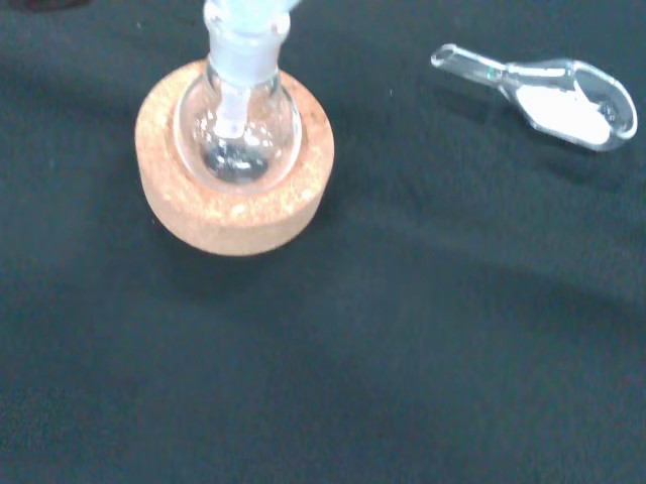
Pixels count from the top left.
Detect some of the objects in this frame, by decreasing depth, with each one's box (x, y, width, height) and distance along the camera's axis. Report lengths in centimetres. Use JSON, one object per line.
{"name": "white powder", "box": [516, 86, 95, 59], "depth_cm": 31.3}
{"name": "glass weighing funnel", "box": [431, 44, 207, 107], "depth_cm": 31.2}
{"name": "cork ring stand", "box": [135, 62, 199, 194], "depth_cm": 23.3}
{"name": "round-bottom glass flask", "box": [174, 2, 128, 193], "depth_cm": 22.9}

